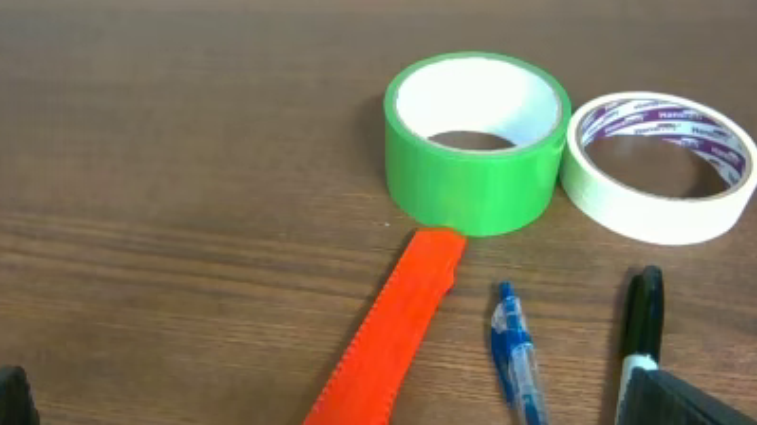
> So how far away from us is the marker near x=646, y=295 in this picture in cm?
26 cm
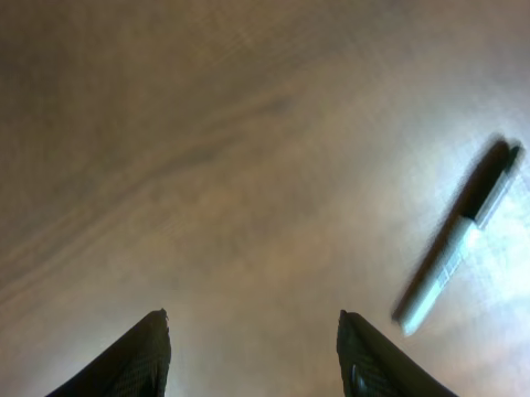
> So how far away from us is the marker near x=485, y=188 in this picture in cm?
22 cm
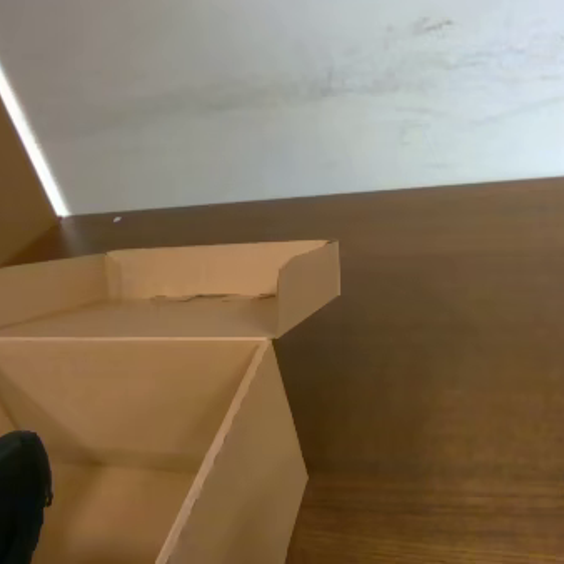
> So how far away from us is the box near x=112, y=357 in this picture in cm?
29 cm
